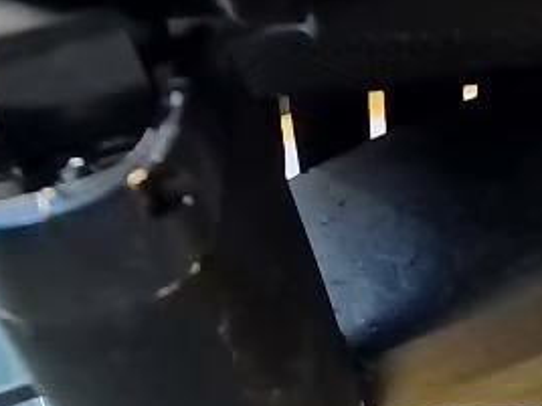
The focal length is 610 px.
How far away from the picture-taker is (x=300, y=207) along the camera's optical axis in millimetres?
98

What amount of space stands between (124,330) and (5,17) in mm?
27

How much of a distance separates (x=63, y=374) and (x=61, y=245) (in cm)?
1.4

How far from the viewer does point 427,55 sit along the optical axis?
64 millimetres

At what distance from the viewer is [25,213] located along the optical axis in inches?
2.07

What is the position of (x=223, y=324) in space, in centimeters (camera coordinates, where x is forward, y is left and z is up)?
(5.8, 0.4, -1.1)

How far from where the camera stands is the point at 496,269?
0.076m

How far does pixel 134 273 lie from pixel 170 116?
14 millimetres

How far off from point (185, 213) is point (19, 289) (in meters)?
0.015

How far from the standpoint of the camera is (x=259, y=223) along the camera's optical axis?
0.064 metres

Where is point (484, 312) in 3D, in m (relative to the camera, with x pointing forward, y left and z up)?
(0.074, -0.027, -0.014)

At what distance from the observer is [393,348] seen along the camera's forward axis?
0.076m

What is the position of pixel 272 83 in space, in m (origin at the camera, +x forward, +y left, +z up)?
(0.070, 0.000, 0.013)

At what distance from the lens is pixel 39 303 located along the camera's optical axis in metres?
0.055

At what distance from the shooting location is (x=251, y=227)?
62mm

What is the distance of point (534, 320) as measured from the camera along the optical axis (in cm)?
7.3

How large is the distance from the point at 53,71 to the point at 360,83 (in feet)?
0.104
